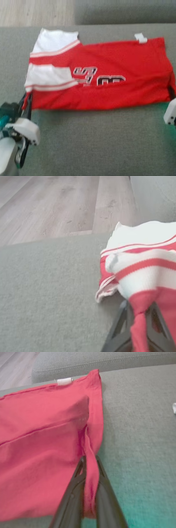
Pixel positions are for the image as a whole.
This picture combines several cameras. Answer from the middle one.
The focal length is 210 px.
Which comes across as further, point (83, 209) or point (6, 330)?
point (83, 209)

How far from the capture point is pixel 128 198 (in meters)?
1.530

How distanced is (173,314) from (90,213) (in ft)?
4.479

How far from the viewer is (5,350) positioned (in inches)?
7.64

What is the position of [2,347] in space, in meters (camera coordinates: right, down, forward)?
(-0.074, 0.074, 0.198)

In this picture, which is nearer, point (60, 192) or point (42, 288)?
point (42, 288)

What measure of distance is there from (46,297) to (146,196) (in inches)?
24.42

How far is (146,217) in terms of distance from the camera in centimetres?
69.8

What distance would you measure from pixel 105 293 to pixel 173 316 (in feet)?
0.357

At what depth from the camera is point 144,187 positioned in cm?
78.9

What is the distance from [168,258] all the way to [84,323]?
11.7 centimetres

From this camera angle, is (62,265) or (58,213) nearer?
(62,265)

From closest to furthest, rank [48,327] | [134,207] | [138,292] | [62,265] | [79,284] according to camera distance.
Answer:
1. [138,292]
2. [48,327]
3. [79,284]
4. [62,265]
5. [134,207]

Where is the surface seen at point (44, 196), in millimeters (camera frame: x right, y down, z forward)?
(-323, -524, 1844)

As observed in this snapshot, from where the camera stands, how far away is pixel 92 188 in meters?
1.837

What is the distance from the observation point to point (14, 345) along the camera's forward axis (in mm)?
195

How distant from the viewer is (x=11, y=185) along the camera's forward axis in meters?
2.309

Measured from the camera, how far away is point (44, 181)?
88.80 inches

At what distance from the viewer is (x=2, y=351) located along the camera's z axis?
0.193 m

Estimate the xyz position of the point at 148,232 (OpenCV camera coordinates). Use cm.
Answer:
(8.8, -4.7, 30.1)

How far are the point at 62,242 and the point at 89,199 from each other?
4.373 feet

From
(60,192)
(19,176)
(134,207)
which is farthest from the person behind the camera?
(19,176)

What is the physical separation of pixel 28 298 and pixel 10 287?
0.039 metres
